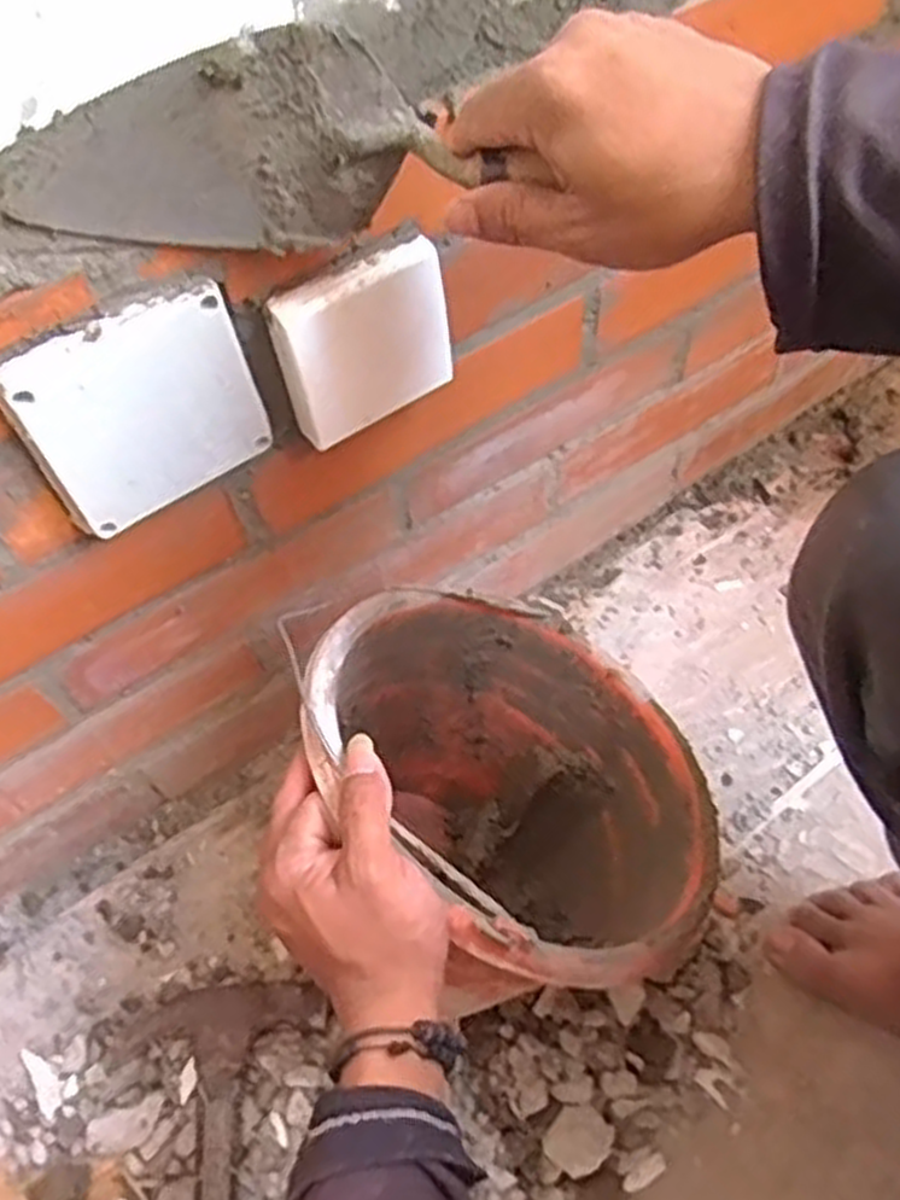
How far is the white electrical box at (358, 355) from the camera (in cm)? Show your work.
Endpoints: (281, 376), (445, 294)
Actual span ≈ 9.1 cm
Span in pixels = √((445 - 281)² + (376 - 294)²) = 183 px
Focal length ≈ 950 px
Depth = focal length × actual span / span in pixels = 950 × 9.1 / 183 = 47.2 cm
